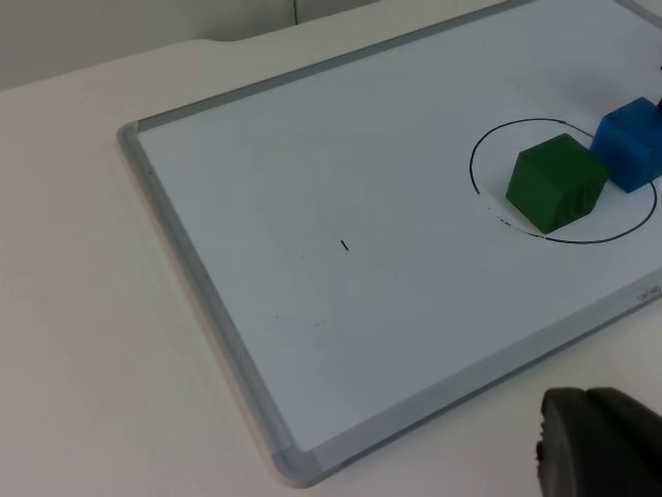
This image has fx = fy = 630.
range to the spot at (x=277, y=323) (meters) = 0.461
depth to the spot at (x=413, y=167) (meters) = 0.565
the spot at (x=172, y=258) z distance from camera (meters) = 0.508
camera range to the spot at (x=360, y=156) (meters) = 0.577
